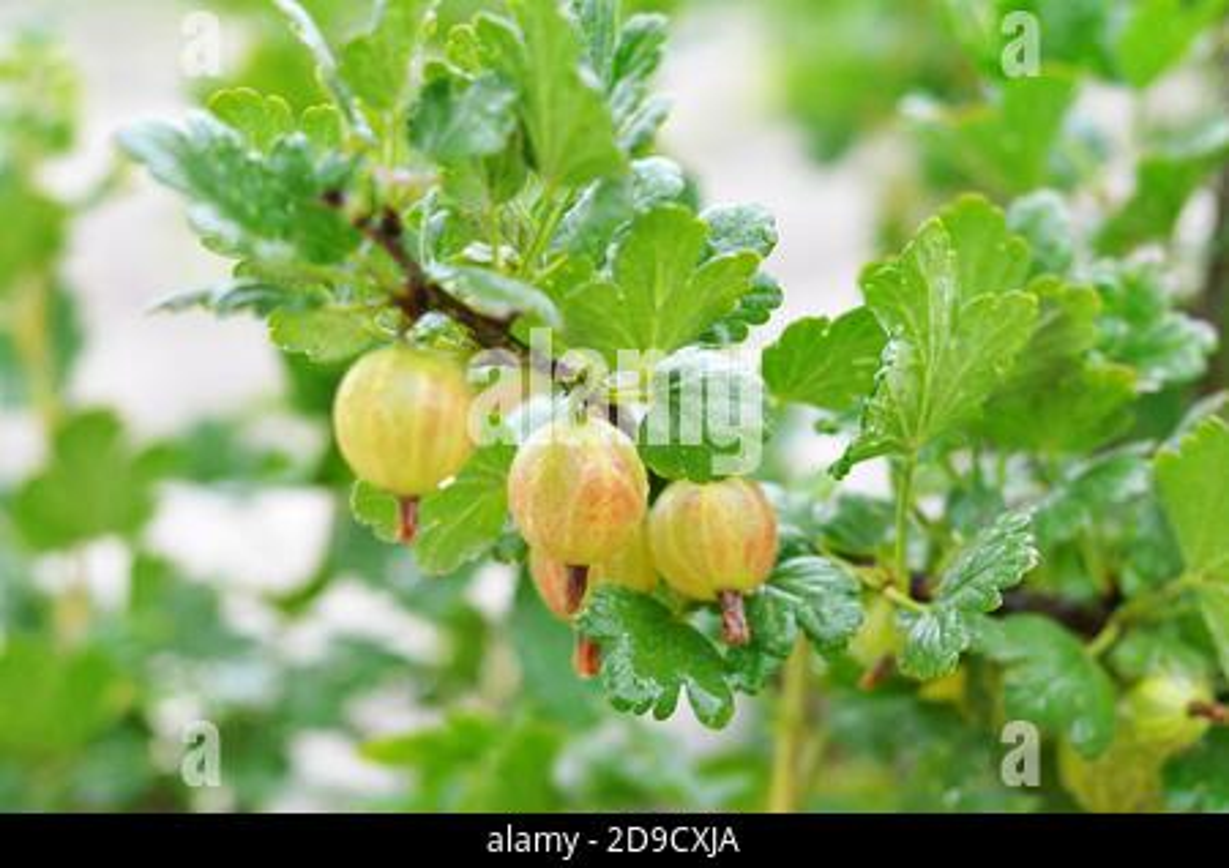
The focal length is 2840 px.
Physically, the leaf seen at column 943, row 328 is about 4 cm in length.
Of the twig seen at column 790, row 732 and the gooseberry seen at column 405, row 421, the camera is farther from the twig.
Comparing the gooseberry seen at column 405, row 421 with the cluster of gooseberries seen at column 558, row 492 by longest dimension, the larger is the cluster of gooseberries.
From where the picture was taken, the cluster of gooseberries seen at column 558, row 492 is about 34 cm away.
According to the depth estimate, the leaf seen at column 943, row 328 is 36 cm from the camera.
